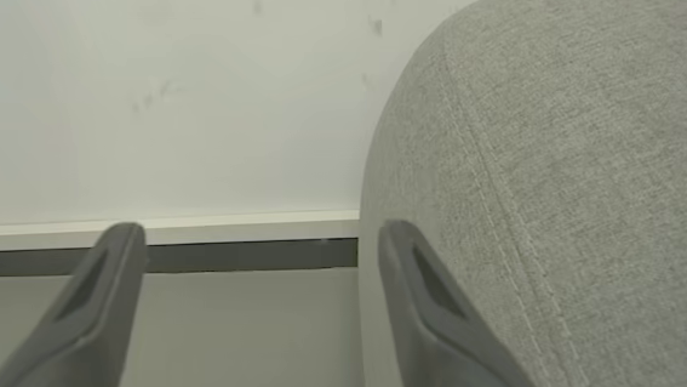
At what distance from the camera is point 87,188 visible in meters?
0.54

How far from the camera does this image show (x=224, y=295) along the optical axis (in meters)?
0.58

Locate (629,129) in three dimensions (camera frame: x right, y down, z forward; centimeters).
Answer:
(8.3, -1.9, 18.1)

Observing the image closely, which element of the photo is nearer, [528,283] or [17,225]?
[528,283]

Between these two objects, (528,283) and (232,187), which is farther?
(232,187)

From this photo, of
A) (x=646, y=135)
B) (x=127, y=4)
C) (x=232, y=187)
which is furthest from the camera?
(x=232, y=187)

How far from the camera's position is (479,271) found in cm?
18.1

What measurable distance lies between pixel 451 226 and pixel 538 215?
3.6 centimetres

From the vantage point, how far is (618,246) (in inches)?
6.02

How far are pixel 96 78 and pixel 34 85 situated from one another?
0.186ft

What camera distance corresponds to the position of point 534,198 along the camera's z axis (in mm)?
181

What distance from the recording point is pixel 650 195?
0.16m

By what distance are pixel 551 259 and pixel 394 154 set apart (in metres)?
0.13

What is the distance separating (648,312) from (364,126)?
38.0 centimetres

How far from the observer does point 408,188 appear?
25.1 cm

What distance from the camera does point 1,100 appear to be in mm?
490

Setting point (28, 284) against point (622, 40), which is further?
point (28, 284)

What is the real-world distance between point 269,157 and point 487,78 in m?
0.31

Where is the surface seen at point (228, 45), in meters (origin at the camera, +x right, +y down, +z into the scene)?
(-0.090, -0.116, 0.463)

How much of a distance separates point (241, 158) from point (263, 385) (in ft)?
0.66

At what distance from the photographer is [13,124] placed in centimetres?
50.2

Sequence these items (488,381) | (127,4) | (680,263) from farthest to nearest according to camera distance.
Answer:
(127,4) → (680,263) → (488,381)

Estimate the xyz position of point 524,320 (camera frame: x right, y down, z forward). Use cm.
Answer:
(4.6, 3.3, 15.7)
